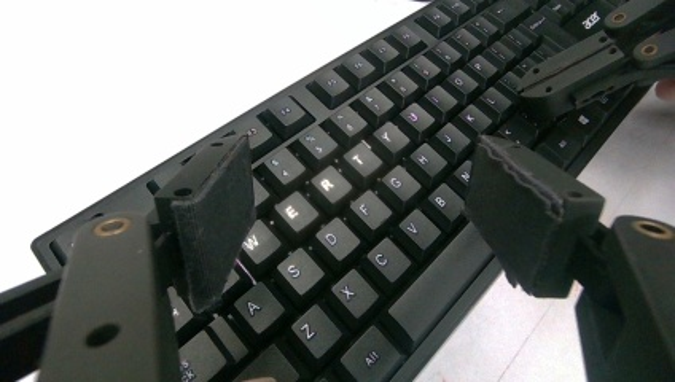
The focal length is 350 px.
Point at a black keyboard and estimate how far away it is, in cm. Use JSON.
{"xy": [366, 268], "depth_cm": 13.3}
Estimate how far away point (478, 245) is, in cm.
14.3
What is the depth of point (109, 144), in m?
0.163
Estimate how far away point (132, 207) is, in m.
0.133
